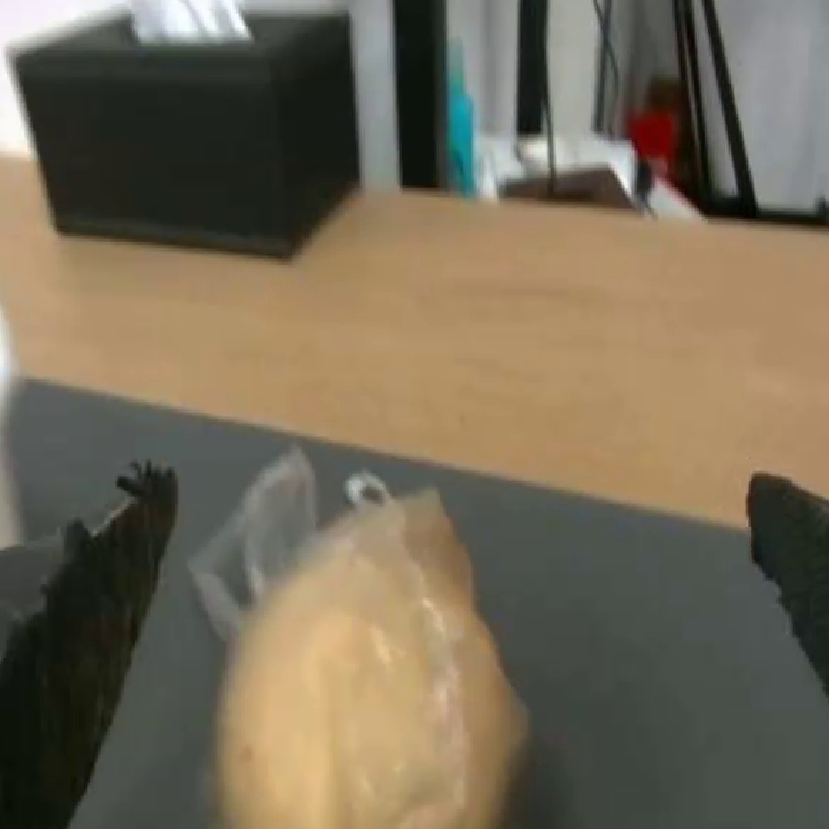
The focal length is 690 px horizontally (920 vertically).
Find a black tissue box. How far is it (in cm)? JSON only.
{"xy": [190, 124], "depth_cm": 43.1}
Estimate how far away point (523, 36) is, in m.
1.093
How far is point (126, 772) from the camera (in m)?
0.195
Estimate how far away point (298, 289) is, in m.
0.392
